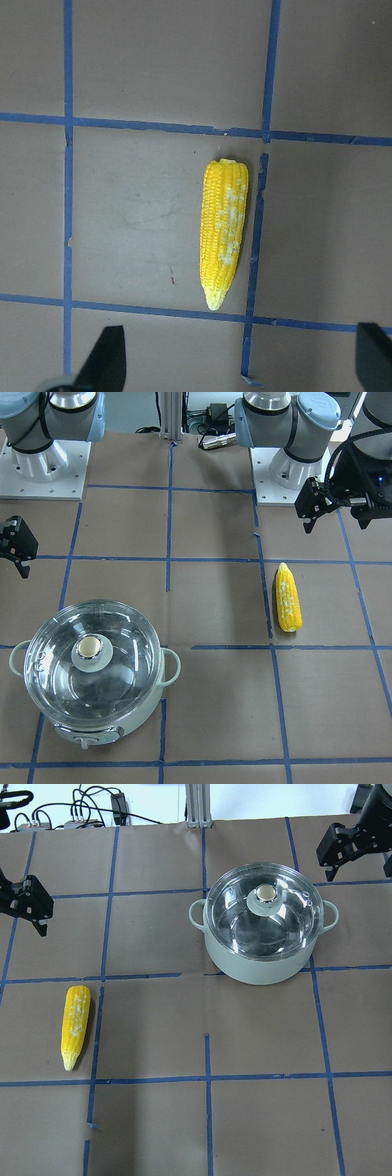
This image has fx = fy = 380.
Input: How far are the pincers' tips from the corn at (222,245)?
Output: 27.3 cm
